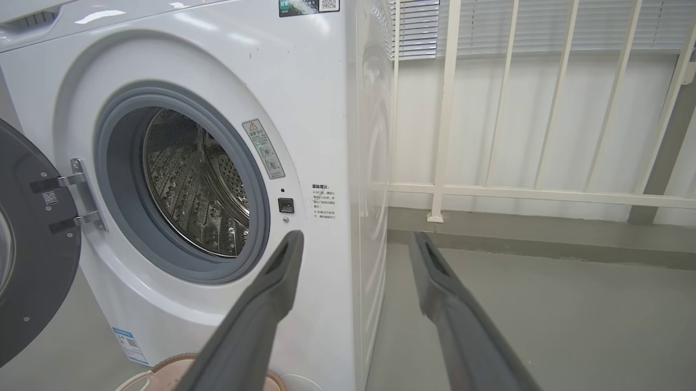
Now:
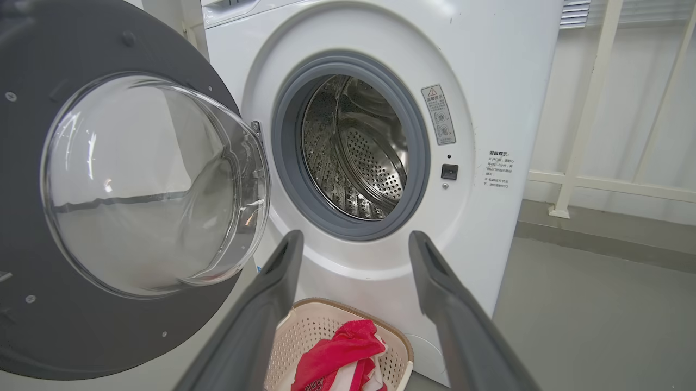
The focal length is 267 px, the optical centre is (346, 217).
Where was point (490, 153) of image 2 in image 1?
[313, 186]
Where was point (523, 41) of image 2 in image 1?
[317, 79]
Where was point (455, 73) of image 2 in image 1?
[265, 109]
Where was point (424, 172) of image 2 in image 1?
[263, 207]
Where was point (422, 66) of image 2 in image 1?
[237, 100]
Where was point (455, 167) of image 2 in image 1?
[291, 200]
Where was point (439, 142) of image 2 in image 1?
[271, 176]
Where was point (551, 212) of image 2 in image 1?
[429, 218]
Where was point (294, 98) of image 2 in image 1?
[117, 131]
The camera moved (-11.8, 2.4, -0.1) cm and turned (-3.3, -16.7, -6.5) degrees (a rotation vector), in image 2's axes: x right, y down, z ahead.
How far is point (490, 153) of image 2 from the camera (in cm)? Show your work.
Same point in image 1: (313, 186)
Lens distortion: small
Without the rotation = (313, 186) rotated by (3.3, 16.7, 6.5) degrees = (396, 171)
Shift in x = 396 - 490 = -94 px
Pixels from centre = 396 - 346 = 50 px
Depth = (focal length × move right - pixels from centre × move ahead) / shift = (267 × (-11.8) - 50 × (-0.1)) / (-94) = (-3150.6 - (-5)) / (-94) = -3145.6 / (-94) = 33.5 cm
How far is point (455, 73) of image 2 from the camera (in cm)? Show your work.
Same point in image 1: (265, 109)
Lens distortion: small
Without the rotation = (265, 109) rotated by (3.3, 16.7, 6.5) degrees = (357, 91)
Shift in x = 357 - 455 = -98 px
Pixels from centre = 357 - 346 = 11 px
Depth = (focal length × move right - pixels from centre × move ahead) / shift = (267 × (-11.8) - 11 × (-0.1)) / (-98) = (-3150.6 - (-1.1)) / (-98) = -3149.5 / (-98) = 32.1 cm
